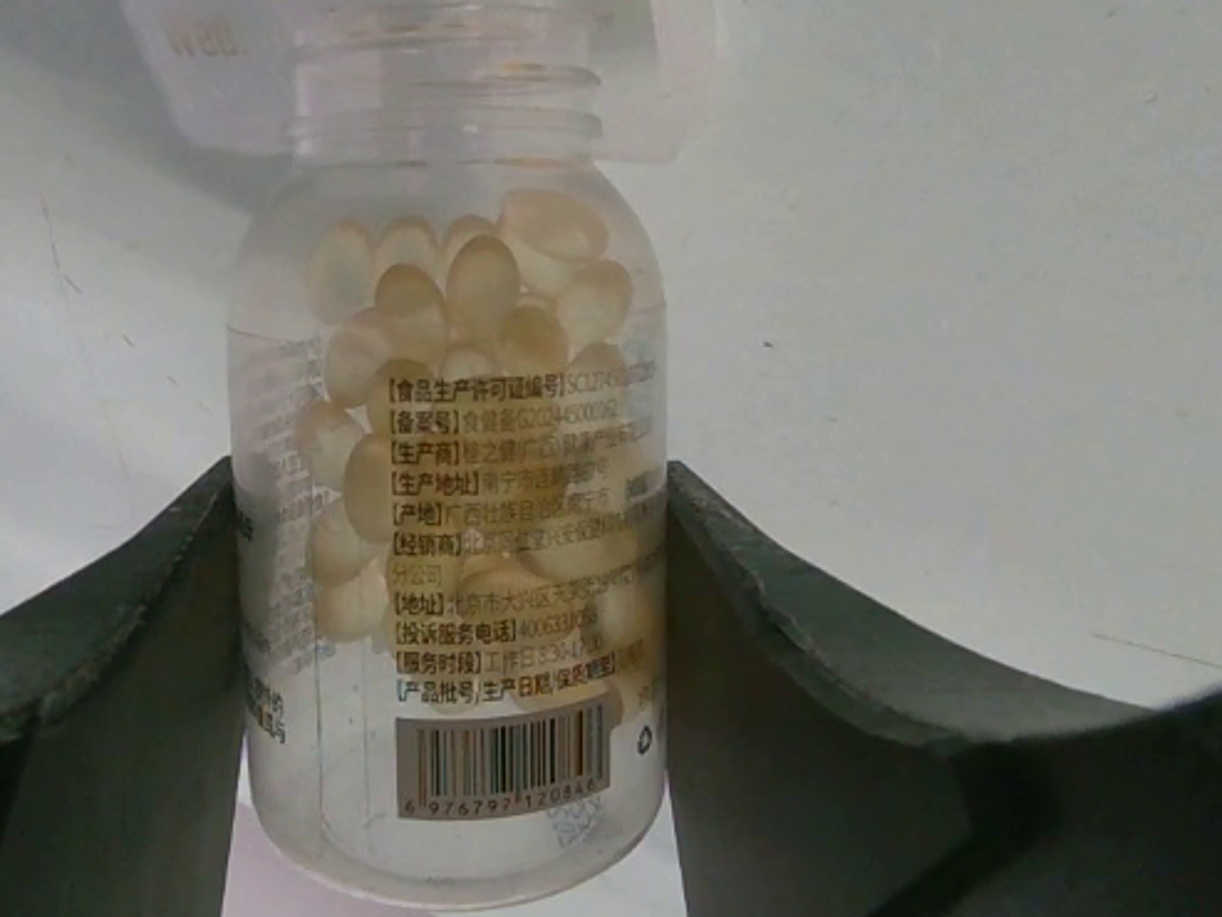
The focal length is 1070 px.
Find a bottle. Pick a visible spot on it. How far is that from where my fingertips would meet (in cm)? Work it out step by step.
Where the fingertips would meet: pixel (467, 477), depth: about 14.9 cm
Bottle: pixel (444, 308), depth: about 10.4 cm
Forward = object depth - fingertip depth = 10.4 - 14.9 = -4.5 cm
Right of the fingertips: about -0.2 cm
Down from the fingertips: about -2.2 cm
Straight-line distance = sqrt(forward^2 + right^2 + down^2) = sqrt((-4.5)^2 + (-0.2)^2 + (-2.2)^2) = 5.0 cm
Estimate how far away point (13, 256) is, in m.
0.27
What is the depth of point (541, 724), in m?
0.11
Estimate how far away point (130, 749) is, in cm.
8.4
